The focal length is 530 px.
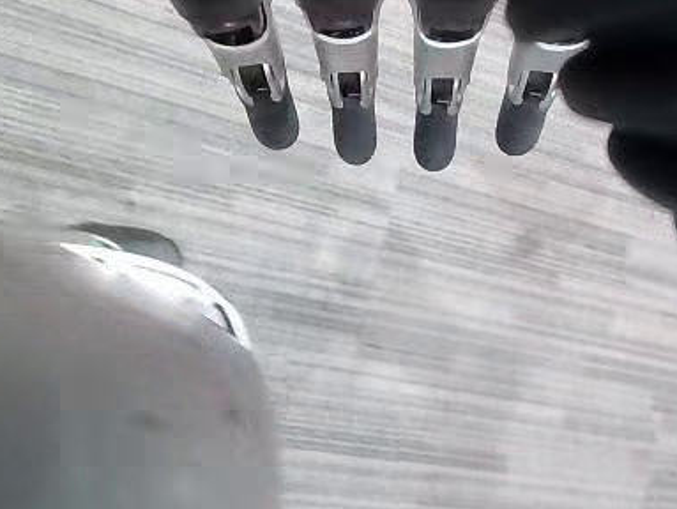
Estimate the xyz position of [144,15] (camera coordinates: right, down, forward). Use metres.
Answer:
(-0.181, -0.228, 0.561)

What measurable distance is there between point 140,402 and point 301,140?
0.424 meters

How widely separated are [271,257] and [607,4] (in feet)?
1.768

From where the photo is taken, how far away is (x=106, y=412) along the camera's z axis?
193 millimetres

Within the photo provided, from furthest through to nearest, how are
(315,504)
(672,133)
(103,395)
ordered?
(315,504) > (103,395) > (672,133)

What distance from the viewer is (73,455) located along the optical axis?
0.175 meters

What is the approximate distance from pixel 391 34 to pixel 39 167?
376 mm

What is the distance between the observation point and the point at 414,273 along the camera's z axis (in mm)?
617

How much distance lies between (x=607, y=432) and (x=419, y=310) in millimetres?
318

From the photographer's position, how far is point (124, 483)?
18.8 cm

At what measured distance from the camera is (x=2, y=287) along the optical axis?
0.633 feet

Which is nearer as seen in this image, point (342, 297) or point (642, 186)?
point (642, 186)

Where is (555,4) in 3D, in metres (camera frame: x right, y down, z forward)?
(0.026, -0.030, 0.064)

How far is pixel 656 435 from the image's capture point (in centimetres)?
67.8

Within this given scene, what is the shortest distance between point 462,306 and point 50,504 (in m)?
0.518

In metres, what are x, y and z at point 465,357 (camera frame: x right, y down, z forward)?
(0.155, 0.125, 0.629)

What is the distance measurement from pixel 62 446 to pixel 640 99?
0.594ft

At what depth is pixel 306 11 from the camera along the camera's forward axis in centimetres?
11.0

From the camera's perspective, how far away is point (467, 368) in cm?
63.0

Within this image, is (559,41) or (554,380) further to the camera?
(554,380)

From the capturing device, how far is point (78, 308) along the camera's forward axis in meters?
0.213

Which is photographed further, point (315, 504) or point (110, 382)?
point (315, 504)

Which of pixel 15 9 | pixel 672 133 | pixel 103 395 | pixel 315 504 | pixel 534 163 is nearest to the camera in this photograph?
pixel 672 133
